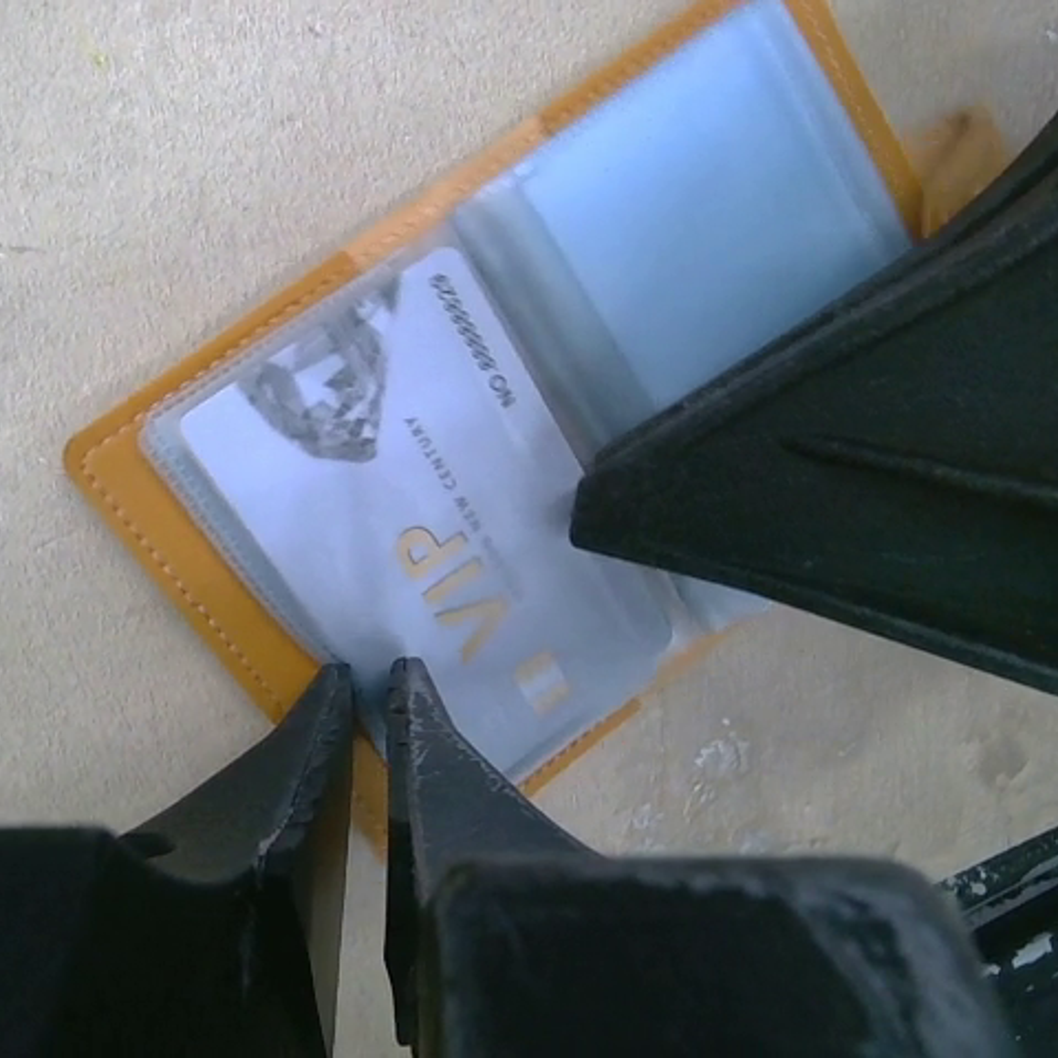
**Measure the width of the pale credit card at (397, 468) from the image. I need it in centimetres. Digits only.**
5.3

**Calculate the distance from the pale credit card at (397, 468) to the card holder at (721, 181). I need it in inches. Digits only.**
3.1

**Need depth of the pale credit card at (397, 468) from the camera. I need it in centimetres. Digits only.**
14.5

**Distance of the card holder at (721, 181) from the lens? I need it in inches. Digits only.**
6.0

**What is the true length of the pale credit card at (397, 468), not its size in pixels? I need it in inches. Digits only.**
3.6

